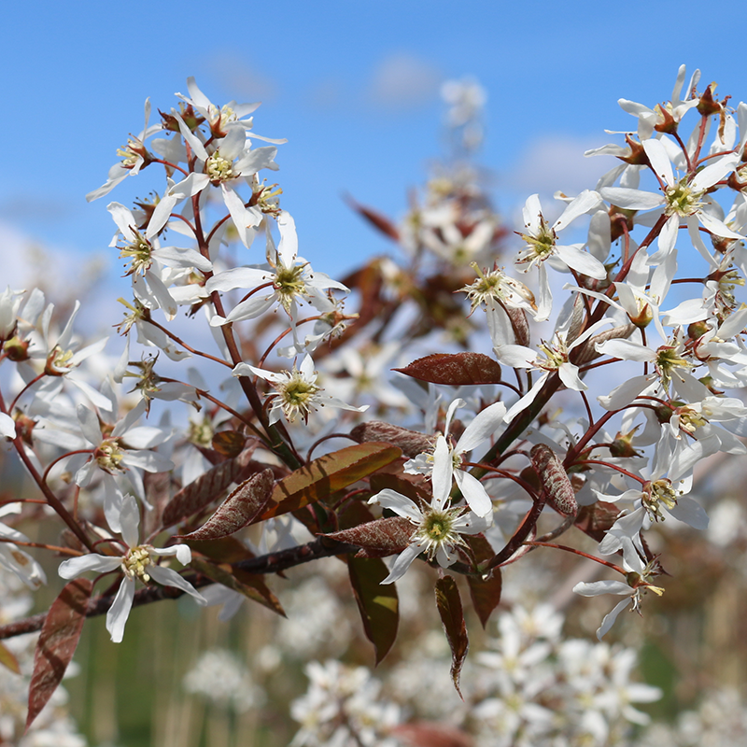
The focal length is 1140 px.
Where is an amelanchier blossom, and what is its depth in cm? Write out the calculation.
Pixel: (433, 518)
Edge pixels: (396, 580), (444, 440)
Size in the image = √((444 − 396)² + (580 − 440)²) = 148 px
Real size ≈ 3.2 cm
Depth = focal length × real size ÷ size in the image = 1140 × 3.2 ÷ 148 = 24.6 cm
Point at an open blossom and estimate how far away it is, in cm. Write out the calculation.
Pixel: (133, 568)
Edge pixels: (62, 577), (190, 551)
Size in the image = √((190 − 62)² + (577 − 551)²) = 131 px
Real size ≈ 3.0 cm
Depth = focal length × real size ÷ size in the image = 1140 × 3.0 ÷ 131 = 26.1 cm
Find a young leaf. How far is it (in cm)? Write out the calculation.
Pixel: (58, 643)
Edge pixels: (26, 729), (80, 578)
Size in the image = √((80 − 26)² + (729 − 578)²) = 160 px
Real size ≈ 3.8 cm
Depth = focal length × real size ÷ size in the image = 1140 × 3.8 ÷ 160 = 27.1 cm
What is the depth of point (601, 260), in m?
0.25
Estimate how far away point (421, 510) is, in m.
0.24
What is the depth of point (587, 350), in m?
0.25
